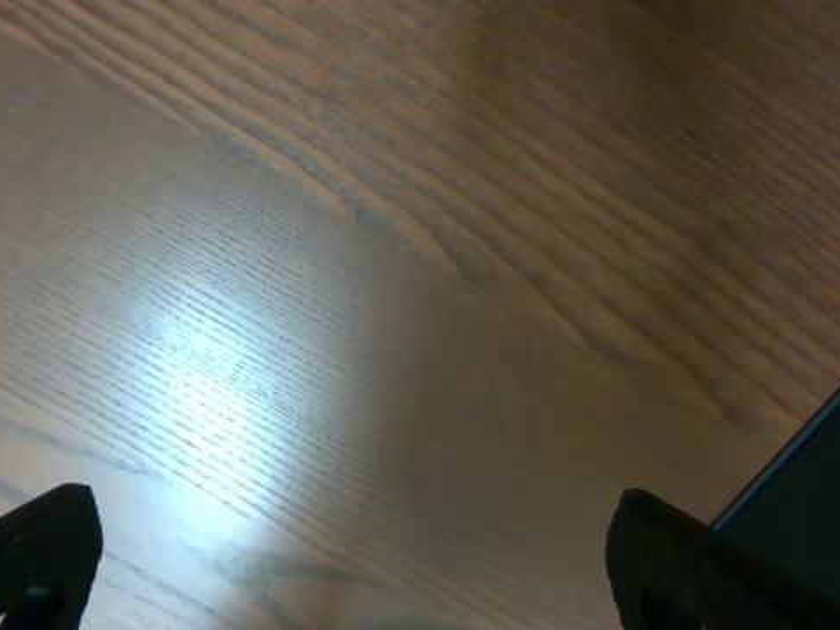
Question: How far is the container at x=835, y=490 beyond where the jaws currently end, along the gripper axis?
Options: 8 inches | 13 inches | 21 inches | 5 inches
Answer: 5 inches

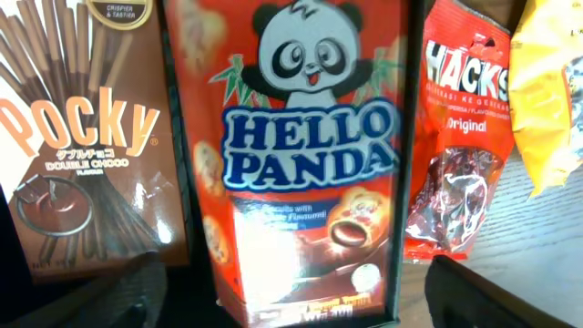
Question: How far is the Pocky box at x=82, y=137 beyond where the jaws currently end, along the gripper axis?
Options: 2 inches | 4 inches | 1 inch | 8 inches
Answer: 2 inches

